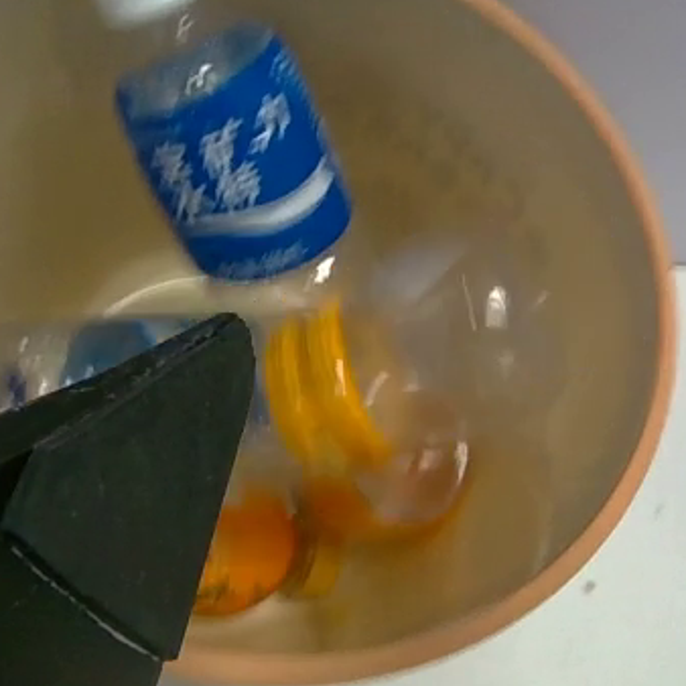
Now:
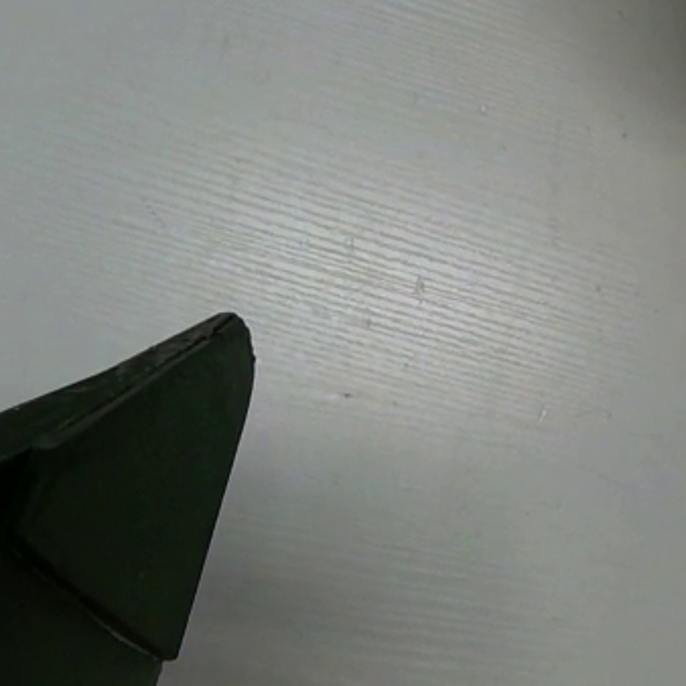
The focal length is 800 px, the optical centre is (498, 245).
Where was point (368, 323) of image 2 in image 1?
out of view
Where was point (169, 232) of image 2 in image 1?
out of view
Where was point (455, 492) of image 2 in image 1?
out of view
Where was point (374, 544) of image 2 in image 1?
out of view
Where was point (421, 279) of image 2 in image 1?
out of view
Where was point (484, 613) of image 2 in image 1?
out of view
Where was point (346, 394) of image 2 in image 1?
out of view
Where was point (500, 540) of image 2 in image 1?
out of view
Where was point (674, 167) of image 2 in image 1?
out of view
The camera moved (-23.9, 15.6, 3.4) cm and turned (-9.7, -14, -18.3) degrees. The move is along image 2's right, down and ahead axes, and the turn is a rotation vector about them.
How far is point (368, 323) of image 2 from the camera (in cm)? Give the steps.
Same point in image 1: out of view, so can't triangulate
Depth by eye: about 31.7 cm
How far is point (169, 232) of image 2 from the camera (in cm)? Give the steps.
Same point in image 1: out of view, so can't triangulate
Depth by eye: about 30.1 cm
